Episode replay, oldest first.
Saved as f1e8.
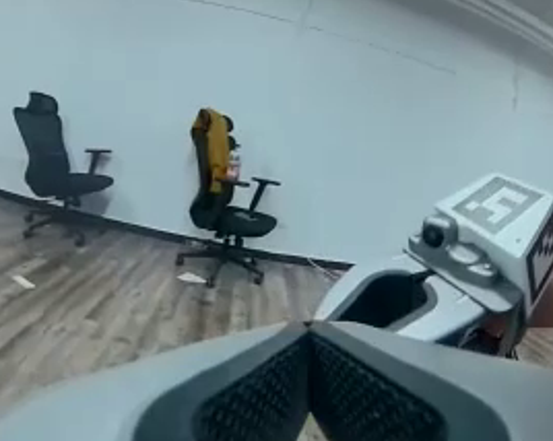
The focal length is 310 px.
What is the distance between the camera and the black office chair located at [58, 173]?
2.31 m.
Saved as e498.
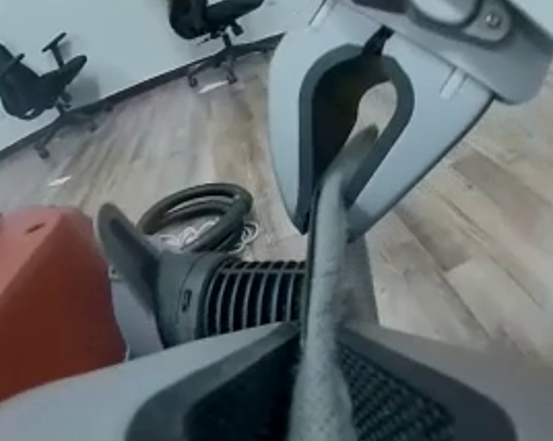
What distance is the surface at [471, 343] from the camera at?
0.44 m.
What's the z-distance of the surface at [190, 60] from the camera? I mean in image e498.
2.38 m.
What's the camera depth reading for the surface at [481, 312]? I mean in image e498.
0.46 m.
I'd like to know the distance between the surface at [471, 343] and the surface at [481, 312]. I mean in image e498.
0.06 m.
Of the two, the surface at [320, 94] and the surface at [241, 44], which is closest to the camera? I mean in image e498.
The surface at [320, 94].
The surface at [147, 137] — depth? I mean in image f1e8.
2.68 m.
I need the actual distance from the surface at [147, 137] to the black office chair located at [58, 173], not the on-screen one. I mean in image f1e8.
0.83 m.
